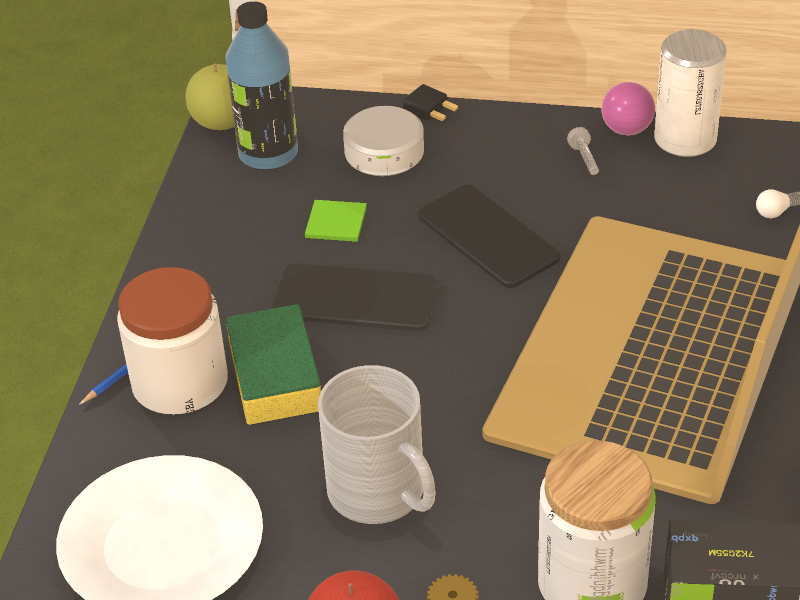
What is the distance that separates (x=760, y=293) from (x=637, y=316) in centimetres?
12.2

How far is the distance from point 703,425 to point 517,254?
28.3 cm

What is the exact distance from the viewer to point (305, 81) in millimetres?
2245

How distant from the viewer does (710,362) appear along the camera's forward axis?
5.146 ft

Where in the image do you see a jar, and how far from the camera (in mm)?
(595, 524), 1292 mm

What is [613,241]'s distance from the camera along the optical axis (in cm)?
169.7

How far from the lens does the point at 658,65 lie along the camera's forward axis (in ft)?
7.002

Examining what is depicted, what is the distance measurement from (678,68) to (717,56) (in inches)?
1.61

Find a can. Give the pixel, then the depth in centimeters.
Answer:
(689,92), 174.7 centimeters

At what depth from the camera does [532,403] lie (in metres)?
1.541

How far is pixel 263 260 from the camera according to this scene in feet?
5.629

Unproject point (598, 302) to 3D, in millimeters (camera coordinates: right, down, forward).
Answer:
(189, 2, 1634)

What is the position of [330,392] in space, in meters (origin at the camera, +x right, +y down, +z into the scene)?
(-0.059, 0.078, 1.443)

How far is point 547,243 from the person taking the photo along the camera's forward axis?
170.5 centimetres

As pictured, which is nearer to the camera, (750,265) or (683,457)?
(683,457)

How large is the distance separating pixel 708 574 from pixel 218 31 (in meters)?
2.549

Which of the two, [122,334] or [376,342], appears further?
[376,342]

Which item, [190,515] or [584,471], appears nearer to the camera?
[584,471]

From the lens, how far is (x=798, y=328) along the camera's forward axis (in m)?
1.615
